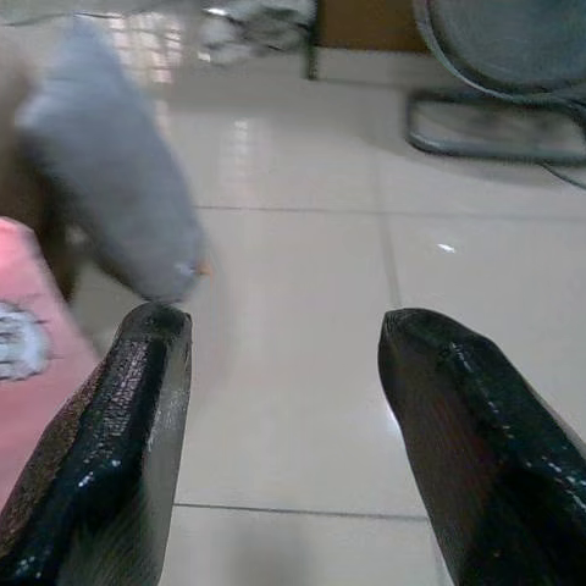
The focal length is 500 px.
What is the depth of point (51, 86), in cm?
54.3
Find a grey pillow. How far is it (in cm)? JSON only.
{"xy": [87, 127], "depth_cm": 55.3}
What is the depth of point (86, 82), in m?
0.561
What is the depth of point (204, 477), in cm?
63.4
